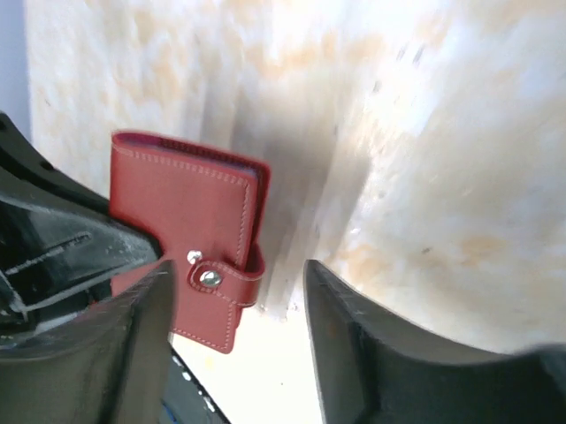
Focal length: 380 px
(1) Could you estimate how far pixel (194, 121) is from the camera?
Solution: 24.8 centimeters
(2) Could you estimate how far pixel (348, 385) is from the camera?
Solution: 9.0 centimeters
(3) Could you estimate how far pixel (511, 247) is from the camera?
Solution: 13.4 centimeters
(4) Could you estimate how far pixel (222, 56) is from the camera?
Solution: 21.8 centimeters
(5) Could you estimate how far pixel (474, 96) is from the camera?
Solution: 13.4 centimeters
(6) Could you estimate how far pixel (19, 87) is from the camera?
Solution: 54.2 centimeters
